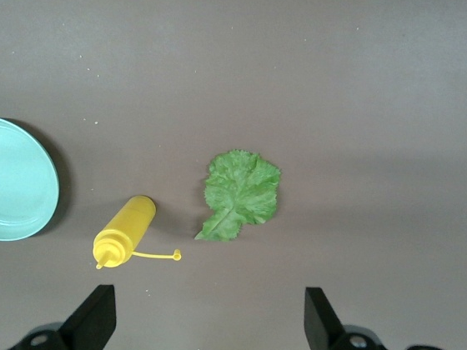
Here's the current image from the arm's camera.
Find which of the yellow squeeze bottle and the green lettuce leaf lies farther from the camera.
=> green lettuce leaf
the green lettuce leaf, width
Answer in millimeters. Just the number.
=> 111
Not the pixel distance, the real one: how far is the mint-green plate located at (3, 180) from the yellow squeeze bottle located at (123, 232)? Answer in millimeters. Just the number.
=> 269
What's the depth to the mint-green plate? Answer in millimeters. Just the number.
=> 509
